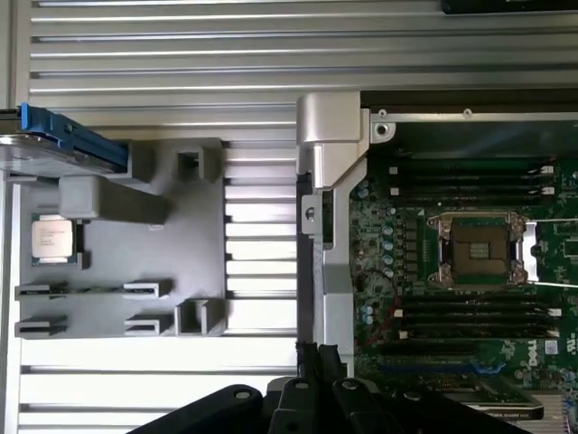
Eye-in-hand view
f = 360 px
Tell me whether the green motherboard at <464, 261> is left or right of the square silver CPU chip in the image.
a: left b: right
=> b
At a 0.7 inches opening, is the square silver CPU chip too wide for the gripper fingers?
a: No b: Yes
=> b
